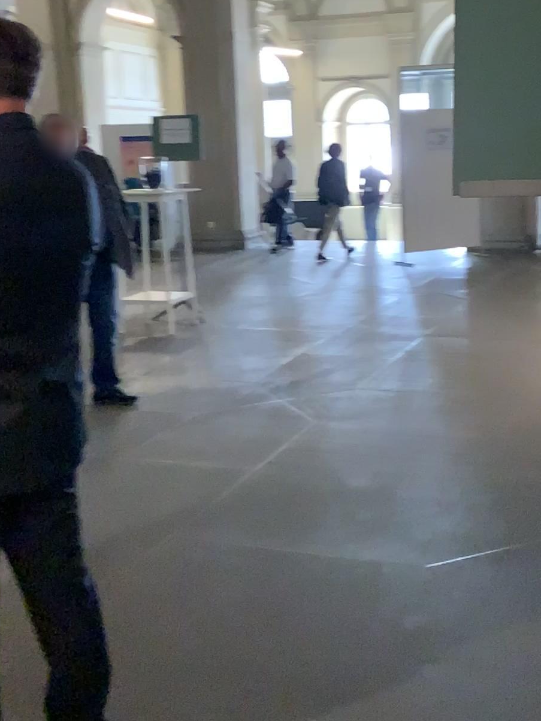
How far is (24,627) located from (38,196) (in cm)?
169

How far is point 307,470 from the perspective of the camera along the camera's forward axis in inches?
177

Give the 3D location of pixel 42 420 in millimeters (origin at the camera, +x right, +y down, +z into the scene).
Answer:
(-463, 121, 2005)

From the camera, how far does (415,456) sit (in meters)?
4.59

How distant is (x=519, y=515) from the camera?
3.82 meters

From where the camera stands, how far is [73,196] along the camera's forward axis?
1946 mm

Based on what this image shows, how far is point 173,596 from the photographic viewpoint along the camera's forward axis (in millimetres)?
3310

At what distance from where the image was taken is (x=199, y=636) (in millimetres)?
3043

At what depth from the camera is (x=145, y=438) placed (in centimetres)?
501

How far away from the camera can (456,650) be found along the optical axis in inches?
114

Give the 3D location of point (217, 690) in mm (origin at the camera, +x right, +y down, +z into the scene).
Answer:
(-142, 910, 2757)

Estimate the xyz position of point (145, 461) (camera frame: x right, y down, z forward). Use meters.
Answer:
(-0.59, 0.48, 4.68)

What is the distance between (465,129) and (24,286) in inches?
37.7

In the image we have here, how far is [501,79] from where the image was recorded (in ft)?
4.46
